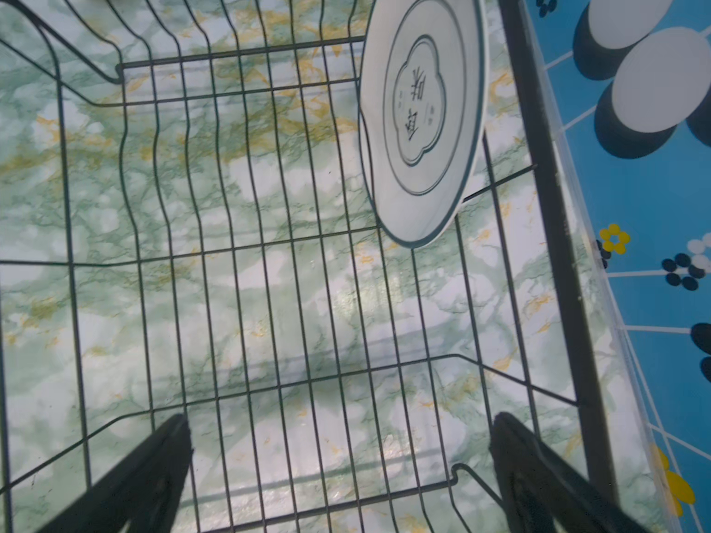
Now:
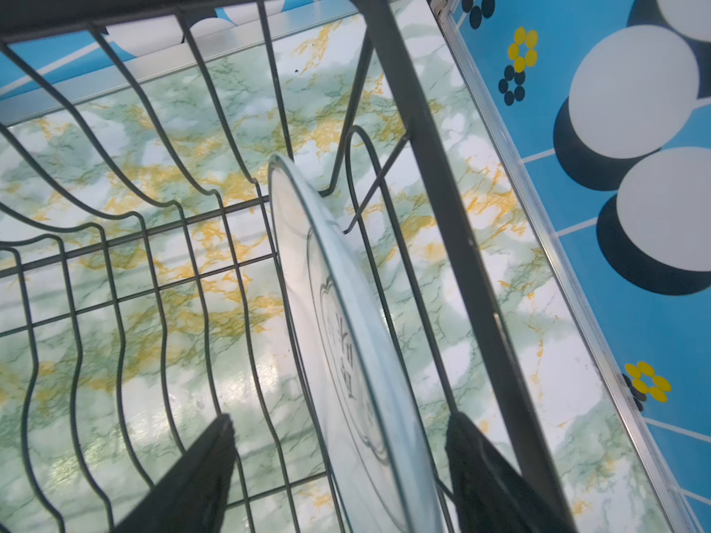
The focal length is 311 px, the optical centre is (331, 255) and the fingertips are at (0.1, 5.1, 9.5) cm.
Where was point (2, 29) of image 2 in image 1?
out of view
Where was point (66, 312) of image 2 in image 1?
[200, 104]
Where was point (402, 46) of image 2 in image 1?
out of view
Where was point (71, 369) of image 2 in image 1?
[201, 143]
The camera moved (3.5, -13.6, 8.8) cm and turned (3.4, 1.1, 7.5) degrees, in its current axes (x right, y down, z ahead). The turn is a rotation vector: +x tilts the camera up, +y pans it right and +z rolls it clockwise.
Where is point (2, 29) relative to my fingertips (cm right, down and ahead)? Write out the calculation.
In image 1: out of view, so can't triangulate
Depth ≈ 8.0 cm
Right of the camera ≈ -8.6 cm
Down from the camera ≈ -5.4 cm
From the fingertips = (right, down, depth) - fingertips = (-8.6, -5.4, 8.0) - (0.1, 5.1, 9.5) = (-8.7, -10.5, -1.5) cm
Between the fingers? no
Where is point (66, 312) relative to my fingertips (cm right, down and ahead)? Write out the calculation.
In image 1: (200, 104)
Lens distortion: small, but non-square pixels can throw off triangulation
Depth ≈ 21.3 cm
Right of the camera ≈ -18.3 cm
Down from the camera ≈ 3.7 cm
From the fingertips = (right, down, depth) - fingertips = (-18.3, 3.7, 21.3) - (0.1, 5.1, 9.5) = (-18.4, -1.4, 11.8) cm
Between the fingers? no
